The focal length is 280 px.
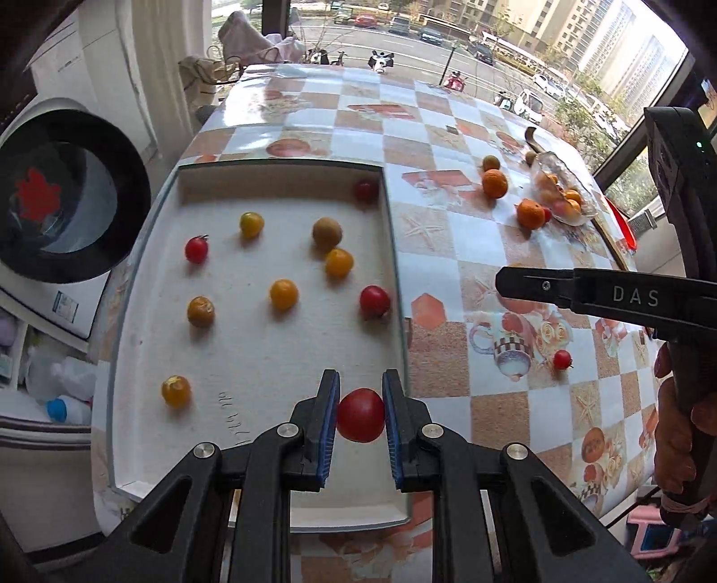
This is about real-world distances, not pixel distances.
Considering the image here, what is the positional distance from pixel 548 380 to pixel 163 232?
0.39m

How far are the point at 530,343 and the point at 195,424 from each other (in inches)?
11.63

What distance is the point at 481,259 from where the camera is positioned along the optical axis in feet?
0.85

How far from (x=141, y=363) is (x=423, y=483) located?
0.713 feet

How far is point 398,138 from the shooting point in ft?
1.04

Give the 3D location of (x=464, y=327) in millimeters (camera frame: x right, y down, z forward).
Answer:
(89, 18, 226)

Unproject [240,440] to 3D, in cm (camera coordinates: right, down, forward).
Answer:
(-8.2, 9.1, 16.1)

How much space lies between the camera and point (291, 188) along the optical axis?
0.25 metres

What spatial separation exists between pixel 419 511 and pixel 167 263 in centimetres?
29.1

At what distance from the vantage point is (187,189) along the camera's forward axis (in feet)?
0.74

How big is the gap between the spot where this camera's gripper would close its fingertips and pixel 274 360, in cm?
8.3

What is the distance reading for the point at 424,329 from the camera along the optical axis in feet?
0.72

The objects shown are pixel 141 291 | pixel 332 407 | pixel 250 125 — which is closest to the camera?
pixel 332 407

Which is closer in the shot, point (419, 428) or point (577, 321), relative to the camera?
point (419, 428)

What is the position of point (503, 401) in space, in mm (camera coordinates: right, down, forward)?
(122, 82, 206)

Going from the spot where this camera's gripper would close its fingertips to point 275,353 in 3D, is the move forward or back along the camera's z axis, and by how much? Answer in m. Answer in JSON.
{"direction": "forward", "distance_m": 0.058}

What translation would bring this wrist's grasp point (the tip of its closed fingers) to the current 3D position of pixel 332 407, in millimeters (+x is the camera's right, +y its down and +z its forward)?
(-10, 1, -37)

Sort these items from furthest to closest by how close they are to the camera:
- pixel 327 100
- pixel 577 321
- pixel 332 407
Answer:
pixel 327 100, pixel 577 321, pixel 332 407

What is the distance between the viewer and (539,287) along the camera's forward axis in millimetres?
126

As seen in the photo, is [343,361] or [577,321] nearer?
[343,361]

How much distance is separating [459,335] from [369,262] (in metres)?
0.10

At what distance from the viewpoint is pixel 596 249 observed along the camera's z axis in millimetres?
320

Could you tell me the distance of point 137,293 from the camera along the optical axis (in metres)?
0.17

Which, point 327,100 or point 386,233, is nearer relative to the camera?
point 386,233

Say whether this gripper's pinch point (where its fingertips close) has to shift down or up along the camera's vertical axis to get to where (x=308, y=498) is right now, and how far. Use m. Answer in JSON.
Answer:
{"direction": "down", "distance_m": 0.096}

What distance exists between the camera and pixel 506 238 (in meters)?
0.28

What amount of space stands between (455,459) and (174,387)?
0.567 feet
